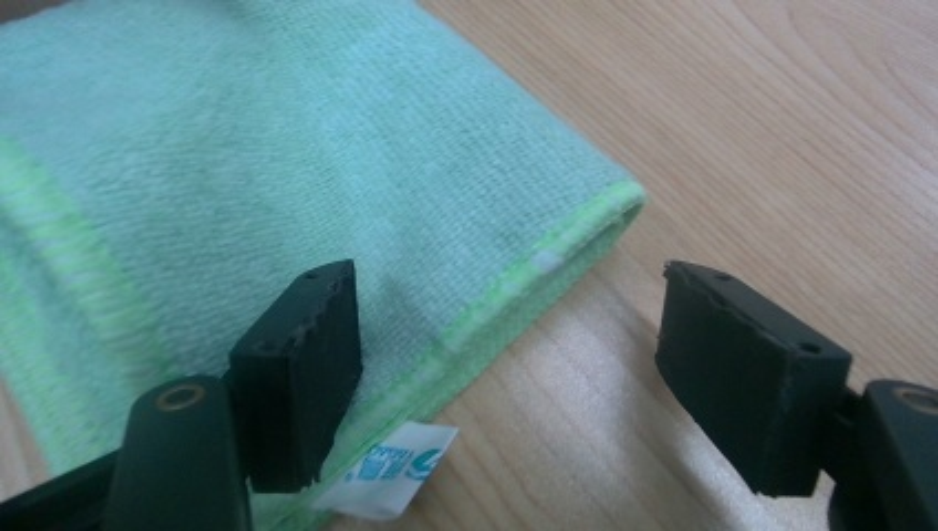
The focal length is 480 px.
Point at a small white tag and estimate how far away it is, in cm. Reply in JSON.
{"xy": [377, 490], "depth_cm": 8.3}
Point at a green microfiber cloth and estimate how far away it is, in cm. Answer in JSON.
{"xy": [248, 140], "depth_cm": 9.6}
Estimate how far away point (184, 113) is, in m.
0.093
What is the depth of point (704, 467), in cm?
9.9
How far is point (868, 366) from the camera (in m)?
0.105
